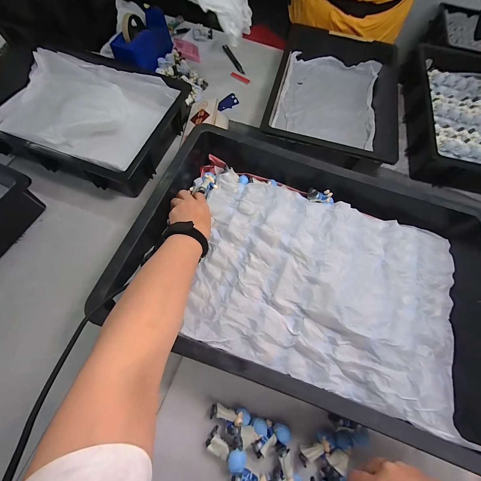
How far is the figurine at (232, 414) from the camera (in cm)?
37.3
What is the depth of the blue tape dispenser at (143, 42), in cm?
63.9
